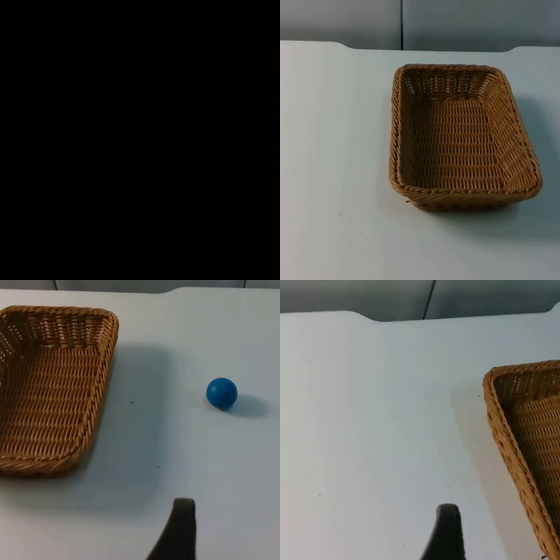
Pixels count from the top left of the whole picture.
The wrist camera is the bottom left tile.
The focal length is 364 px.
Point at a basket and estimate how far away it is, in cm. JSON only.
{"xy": [100, 399], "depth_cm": 48.4}
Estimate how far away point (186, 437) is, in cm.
49.5
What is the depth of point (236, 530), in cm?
40.8
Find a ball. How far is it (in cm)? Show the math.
Location: (222, 392)
Edge pixels: (207, 385), (236, 400)
Span in pixels = sqrt((236 - 207)^2 + (400 - 385)^2) = 33 px
Real span ≈ 4.5 cm
Depth = focal length * real span / span in pixels = 364 * 4.5 / 33 = 49.6 cm
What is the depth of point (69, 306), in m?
0.711
